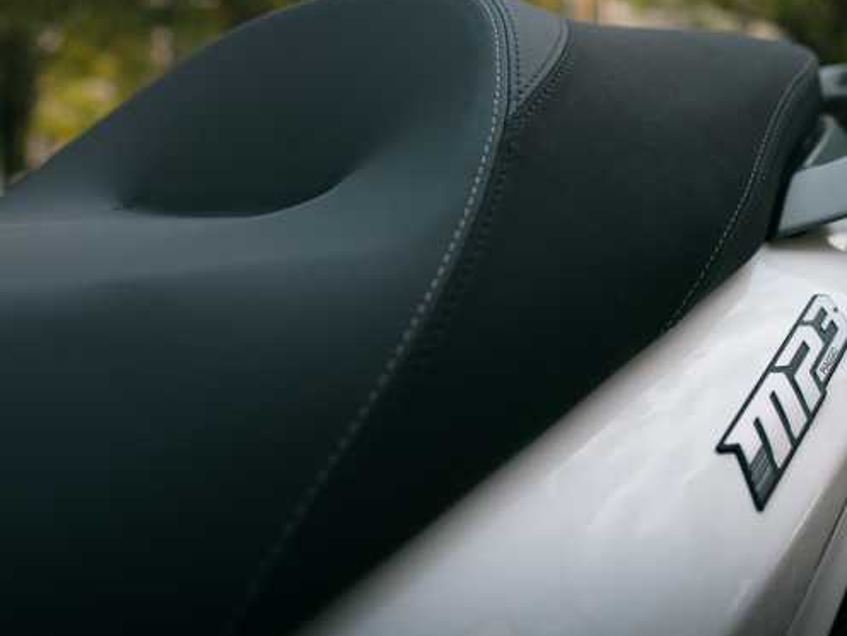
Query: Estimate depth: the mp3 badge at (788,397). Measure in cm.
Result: 77.4 centimeters.
